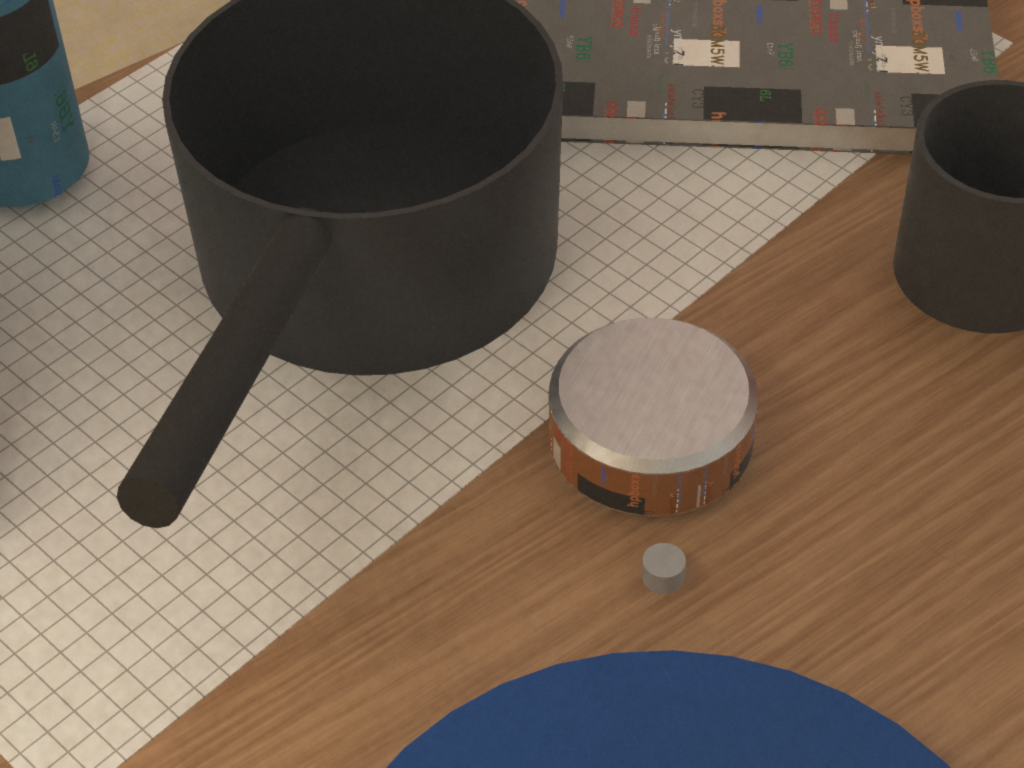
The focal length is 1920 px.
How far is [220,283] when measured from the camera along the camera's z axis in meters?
0.833

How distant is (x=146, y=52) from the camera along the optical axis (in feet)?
7.934

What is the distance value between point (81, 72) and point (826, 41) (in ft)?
5.291

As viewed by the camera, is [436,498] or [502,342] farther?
[502,342]

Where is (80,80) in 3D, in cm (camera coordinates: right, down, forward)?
(-53.5, -37.6, 238.4)

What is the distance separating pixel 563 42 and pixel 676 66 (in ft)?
0.192

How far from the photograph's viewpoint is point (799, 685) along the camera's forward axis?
27.59 inches

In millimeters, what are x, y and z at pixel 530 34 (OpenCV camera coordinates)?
(8, -154, 848)

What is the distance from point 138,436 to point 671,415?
8.89 inches

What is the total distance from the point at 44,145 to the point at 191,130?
0.078 meters

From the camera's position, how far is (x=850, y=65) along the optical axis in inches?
37.04

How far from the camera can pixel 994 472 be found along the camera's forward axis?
791mm

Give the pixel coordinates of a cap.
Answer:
(663, 568)

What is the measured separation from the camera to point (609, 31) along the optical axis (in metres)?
0.962

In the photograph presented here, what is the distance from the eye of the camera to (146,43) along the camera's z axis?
2.431m

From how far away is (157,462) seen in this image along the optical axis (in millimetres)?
640

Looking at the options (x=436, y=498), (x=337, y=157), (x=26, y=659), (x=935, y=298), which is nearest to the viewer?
(x=26, y=659)

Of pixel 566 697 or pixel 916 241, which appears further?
pixel 916 241
